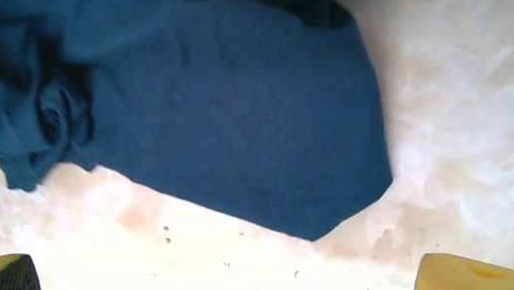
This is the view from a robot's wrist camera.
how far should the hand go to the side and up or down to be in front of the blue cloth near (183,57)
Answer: left by 26 millimetres; up by 4 millimetres
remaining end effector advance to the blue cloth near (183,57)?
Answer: about 175 millimetres
